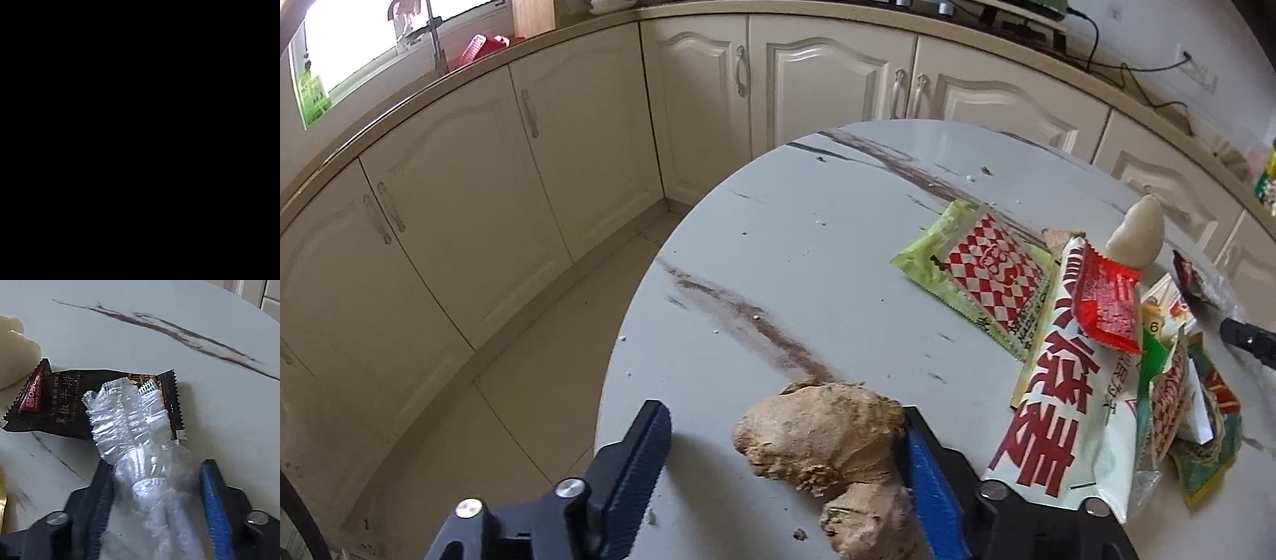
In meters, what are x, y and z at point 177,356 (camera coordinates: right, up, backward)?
(0.026, 0.044, -0.184)

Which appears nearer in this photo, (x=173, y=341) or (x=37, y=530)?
(x=37, y=530)

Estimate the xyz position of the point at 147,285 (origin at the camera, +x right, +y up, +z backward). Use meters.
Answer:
(0.006, 0.133, -0.245)

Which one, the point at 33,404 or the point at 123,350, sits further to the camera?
the point at 123,350

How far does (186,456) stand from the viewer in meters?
0.119

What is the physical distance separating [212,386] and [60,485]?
10.8 centimetres

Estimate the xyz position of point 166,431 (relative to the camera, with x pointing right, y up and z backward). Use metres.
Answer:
(0.012, -0.005, -0.122)

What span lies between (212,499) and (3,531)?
0.105 metres

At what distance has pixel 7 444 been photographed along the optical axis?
5.95 inches

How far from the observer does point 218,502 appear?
0.087 meters

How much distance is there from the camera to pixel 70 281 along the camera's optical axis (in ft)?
0.873

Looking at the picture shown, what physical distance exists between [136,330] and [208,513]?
0.500 ft

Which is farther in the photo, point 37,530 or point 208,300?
point 208,300

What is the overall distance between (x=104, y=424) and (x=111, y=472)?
0.086 feet

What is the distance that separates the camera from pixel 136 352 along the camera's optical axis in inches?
7.44

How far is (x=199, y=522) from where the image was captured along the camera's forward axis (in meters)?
0.116

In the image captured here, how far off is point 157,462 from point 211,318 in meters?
0.149

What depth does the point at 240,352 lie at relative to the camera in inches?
7.17

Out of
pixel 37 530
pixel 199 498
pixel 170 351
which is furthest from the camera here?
pixel 170 351

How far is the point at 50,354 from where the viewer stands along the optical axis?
7.67 inches

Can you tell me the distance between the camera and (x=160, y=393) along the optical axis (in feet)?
0.441

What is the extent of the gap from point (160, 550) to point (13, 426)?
0.099 metres

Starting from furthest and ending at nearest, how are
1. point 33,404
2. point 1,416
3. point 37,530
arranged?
point 1,416, point 33,404, point 37,530
